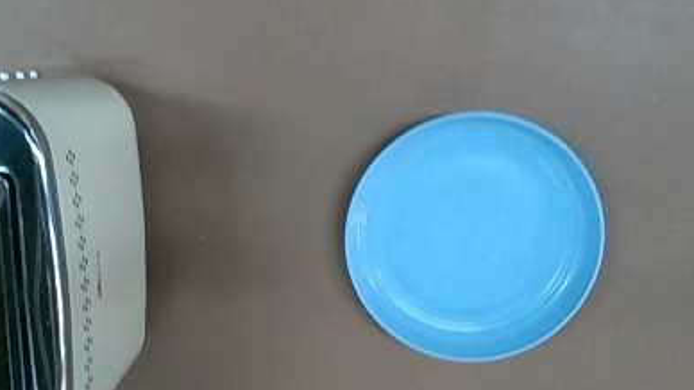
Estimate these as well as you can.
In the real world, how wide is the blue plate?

Something like 19.8 centimetres.

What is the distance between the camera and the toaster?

I'd estimate 37.9 centimetres.

